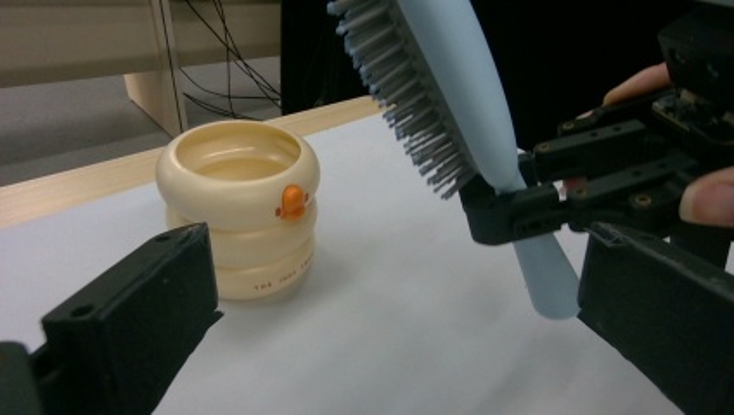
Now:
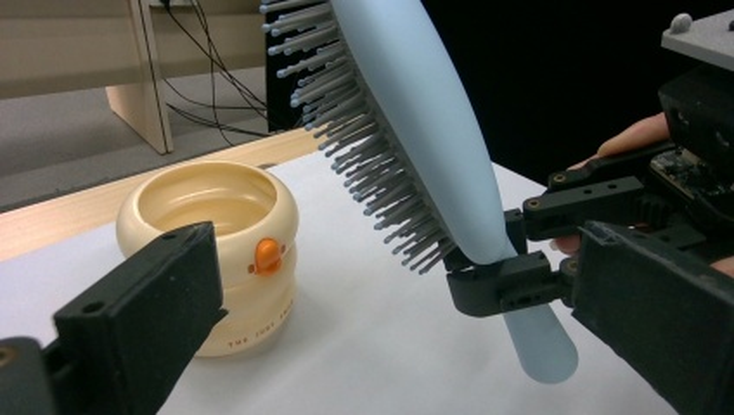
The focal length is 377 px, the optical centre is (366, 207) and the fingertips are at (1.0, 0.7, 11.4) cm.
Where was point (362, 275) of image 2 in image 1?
[378, 237]
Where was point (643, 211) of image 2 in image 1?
[644, 150]
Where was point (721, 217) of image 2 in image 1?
[712, 142]
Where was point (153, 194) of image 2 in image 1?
[188, 148]
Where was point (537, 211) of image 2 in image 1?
[547, 154]
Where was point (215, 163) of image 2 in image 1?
[244, 123]
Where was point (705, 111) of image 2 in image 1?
[698, 46]
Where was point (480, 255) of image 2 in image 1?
[495, 177]
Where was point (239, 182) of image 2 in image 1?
[265, 142]
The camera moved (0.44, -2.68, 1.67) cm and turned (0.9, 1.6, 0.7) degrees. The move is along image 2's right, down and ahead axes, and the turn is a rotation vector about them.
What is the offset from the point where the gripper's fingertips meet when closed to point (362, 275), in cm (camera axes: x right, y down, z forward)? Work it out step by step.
Same point in image 1: (378, 237)
Lens distortion: small
With the camera's turn undone = (378, 237) rotated by (-0.9, -1.6, -0.7) degrees = (368, 243)
Disparity in y = 243 - 275 = -32 px
Pixels from centre = 243 - 207 = 36 px
Depth = (focal length × move down - pixels from centre × move ahead) / disparity = (377 × (-2.68) - 36 × 1.67) / (-32) = (-1010.36 - 60.12) / (-32) = -1070.48 / (-32) = 33.5 cm
Right of the camera = (x - centre x) × depth / focal length = (362 - 366) × 33.5 / 377 = -0.4 cm
Down from the camera = (y - centre y) × depth / focal length = (275 - 207) × 33.5 / 377 = 6.0 cm
Offset = (right, down, depth) - fingertips = (-0.4, 6.0, 33.5) - (1.0, 0.7, 11.4) = (-1.4, 5.3, 22.1) cm
Would the fingertips close on that exact spot? no
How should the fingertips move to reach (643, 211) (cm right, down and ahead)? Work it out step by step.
Same point in image 1: (644, 150)
Lens distortion: small
With the camera's turn undone = (644, 150) rotated by (-0.9, -1.6, -0.7) degrees = (627, 154)
Disparity in y = 154 - 211 = -57 px
Pixels from centre = 154 - 207 = -53 px
Depth = (focal length × move down - pixels from centre × move ahead) / disparity = (377 × (-2.68) - (-53) × 1.67) / (-57) = (-1010.36 - (-88.51)) / (-57) = -921.85 / (-57) = 16.2 cm
Right of the camera = (x - centre x) × depth / focal length = (643 - 366) × 16.2 / 377 = 11.9 cm
Down from the camera = (y - centre y) × depth / focal length = (211 - 207) × 16.2 / 377 = 0.2 cm
Offset = (right, down, depth) - fingertips = (11.9, 0.2, 16.2) - (1.0, 0.7, 11.4) = (10.9, -0.5, 4.8) cm
Would the fingertips close on that exact spot? no
